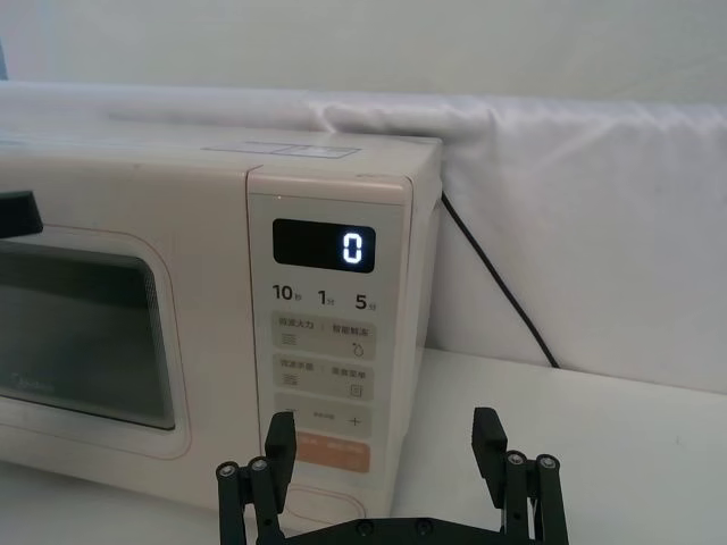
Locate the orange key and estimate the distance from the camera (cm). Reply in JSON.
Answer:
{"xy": [331, 457], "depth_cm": 26.7}

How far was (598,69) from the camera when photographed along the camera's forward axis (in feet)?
1.661

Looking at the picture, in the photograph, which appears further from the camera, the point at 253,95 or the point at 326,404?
the point at 253,95

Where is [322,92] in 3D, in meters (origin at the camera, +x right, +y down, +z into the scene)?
(-0.045, -0.202, 0.492)

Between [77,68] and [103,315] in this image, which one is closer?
[103,315]

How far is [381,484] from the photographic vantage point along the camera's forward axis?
0.267 metres

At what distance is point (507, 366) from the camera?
0.530m

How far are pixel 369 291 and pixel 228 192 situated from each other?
0.280 ft

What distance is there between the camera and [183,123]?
51.8 centimetres

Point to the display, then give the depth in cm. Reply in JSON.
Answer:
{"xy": [324, 244], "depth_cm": 22.0}

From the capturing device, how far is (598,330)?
0.498m

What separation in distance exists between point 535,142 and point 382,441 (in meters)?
0.335

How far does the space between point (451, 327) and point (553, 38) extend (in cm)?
35.6

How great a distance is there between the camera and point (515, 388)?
0.489m

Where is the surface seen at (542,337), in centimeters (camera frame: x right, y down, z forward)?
(20.9, 7.3, 52.0)

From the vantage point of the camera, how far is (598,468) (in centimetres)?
38.5

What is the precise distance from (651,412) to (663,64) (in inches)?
14.85

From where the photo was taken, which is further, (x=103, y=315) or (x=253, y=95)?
(x=253, y=95)

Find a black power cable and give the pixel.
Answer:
[501,284]

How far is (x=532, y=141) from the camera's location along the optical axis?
0.443 m
